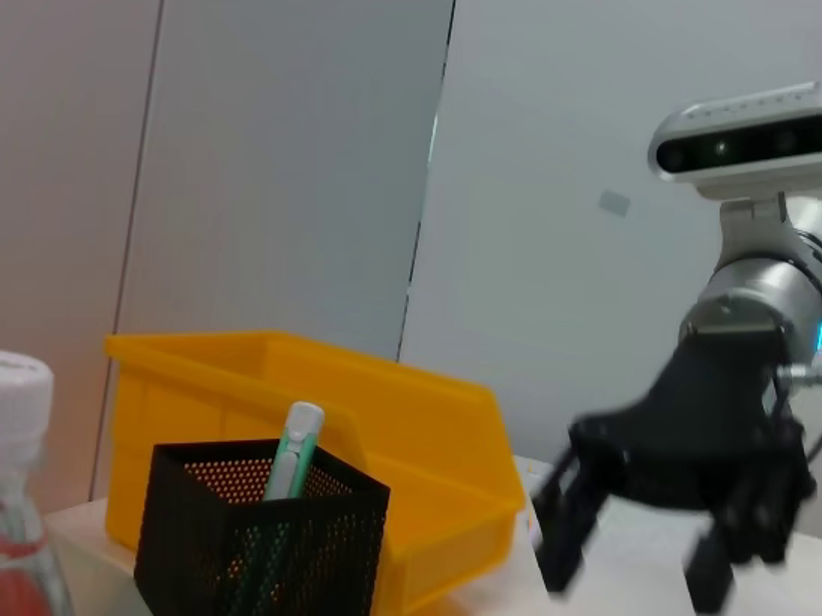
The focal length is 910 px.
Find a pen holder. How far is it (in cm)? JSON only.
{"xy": [221, 552], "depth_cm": 32.0}
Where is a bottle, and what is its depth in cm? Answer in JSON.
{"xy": [32, 579], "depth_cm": 19.6}
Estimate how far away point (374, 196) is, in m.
0.865
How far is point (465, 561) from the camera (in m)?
0.484
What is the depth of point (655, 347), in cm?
92.6
